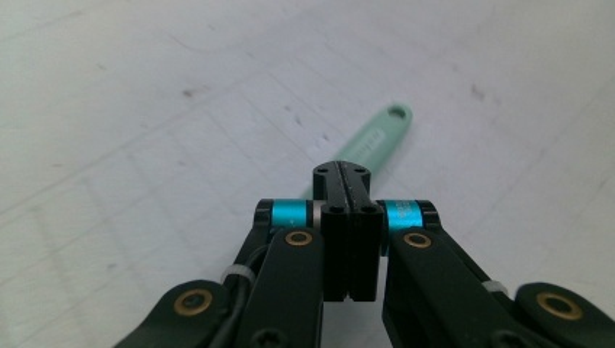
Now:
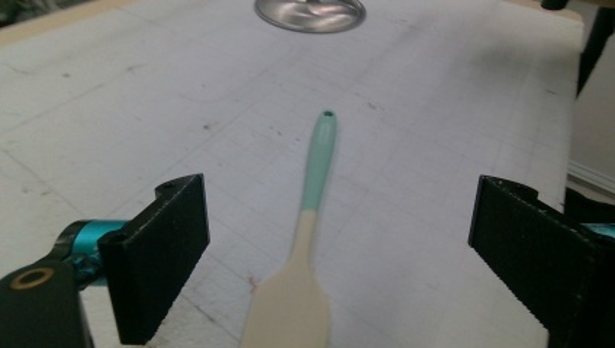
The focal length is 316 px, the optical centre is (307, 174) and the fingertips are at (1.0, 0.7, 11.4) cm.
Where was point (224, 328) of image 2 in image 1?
out of view
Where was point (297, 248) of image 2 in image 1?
out of view
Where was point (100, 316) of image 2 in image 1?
out of view
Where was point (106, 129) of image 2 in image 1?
[54, 78]
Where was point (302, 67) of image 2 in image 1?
[369, 11]
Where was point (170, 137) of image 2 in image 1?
[130, 102]
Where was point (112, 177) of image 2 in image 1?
[23, 156]
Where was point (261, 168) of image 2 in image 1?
[245, 183]
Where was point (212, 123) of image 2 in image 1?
[199, 88]
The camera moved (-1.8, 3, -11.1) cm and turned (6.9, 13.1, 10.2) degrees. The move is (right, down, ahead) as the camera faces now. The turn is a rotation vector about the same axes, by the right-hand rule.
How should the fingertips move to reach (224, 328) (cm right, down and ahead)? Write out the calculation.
In image 1: out of view, so can't triangulate
Depth by eye ≈ 15.8 cm
Right of the camera = (x - centre x) × depth / focal length = (224 - 307) × 15.8 / 316 = -4.2 cm
Down from the camera = (y - centre y) × depth / focal length = (328 - 174) × 15.8 / 316 = 7.7 cm
From the fingertips = (right, down, depth) - fingertips = (-4.2, 7.7, 15.8) - (1.0, 0.7, 11.4) = (-5.2, 7.0, 4.4) cm
If I closed now, would that point be between the fingertips? no
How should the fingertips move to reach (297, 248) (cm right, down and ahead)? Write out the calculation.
In image 1: out of view, so can't triangulate
Depth by eye ≈ 19.0 cm
Right of the camera = (x - centre x) × depth / focal length = (297 - 307) × 19.0 / 316 = -0.6 cm
Down from the camera = (y - centre y) × depth / focal length = (248 - 174) × 19.0 / 316 = 4.4 cm
From the fingertips = (right, down, depth) - fingertips = (-0.6, 4.4, 19.0) - (1.0, 0.7, 11.4) = (-1.6, 3.7, 7.6) cm
If I closed now, would that point be between the fingertips? no
